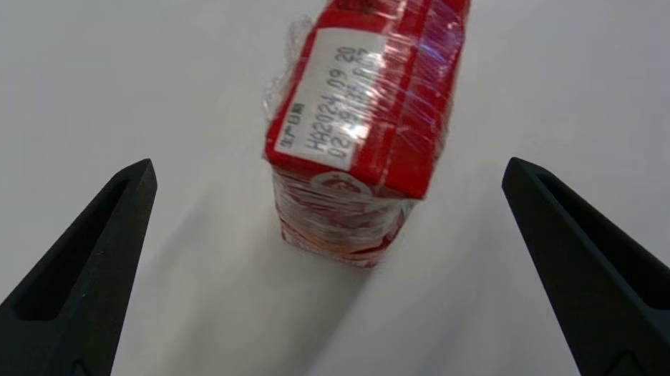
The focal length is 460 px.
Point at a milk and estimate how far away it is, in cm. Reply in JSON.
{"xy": [369, 103], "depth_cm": 8.3}
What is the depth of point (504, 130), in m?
0.17
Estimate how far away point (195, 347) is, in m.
0.15
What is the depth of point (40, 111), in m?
0.18
